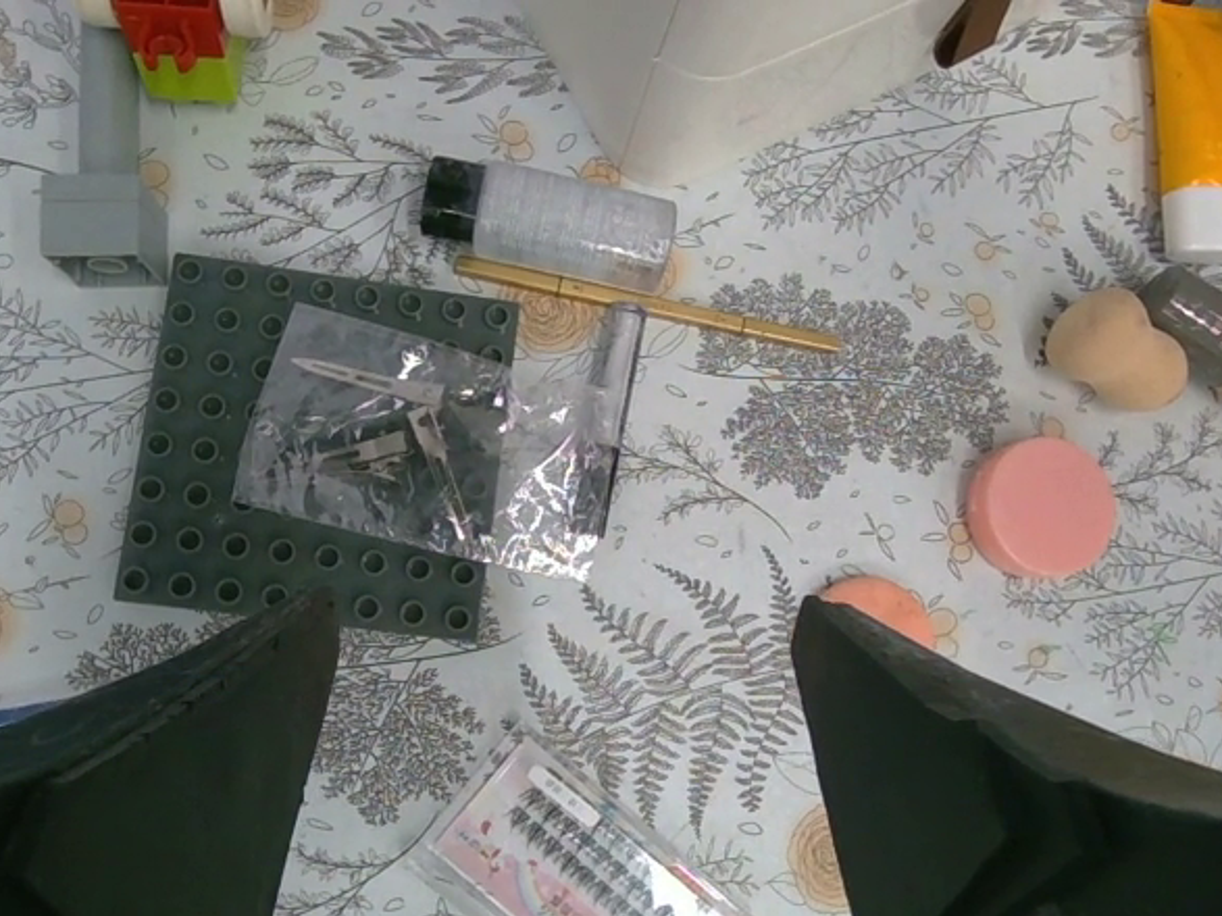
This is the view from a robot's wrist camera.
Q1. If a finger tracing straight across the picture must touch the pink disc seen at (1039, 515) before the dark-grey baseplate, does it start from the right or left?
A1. right

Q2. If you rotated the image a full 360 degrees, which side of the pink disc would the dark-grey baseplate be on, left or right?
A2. left

